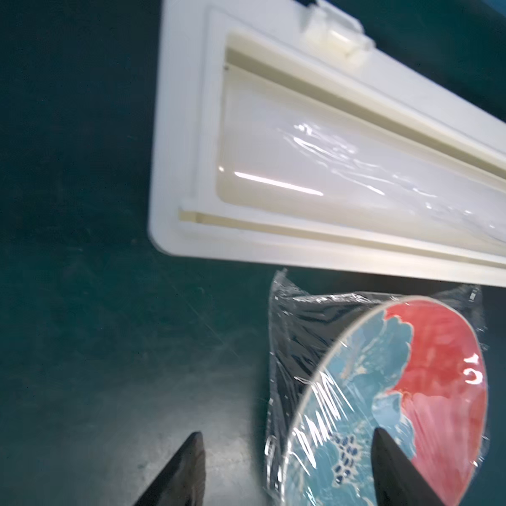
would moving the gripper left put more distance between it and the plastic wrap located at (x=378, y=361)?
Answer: Yep
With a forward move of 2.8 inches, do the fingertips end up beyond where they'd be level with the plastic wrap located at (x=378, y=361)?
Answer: Nope
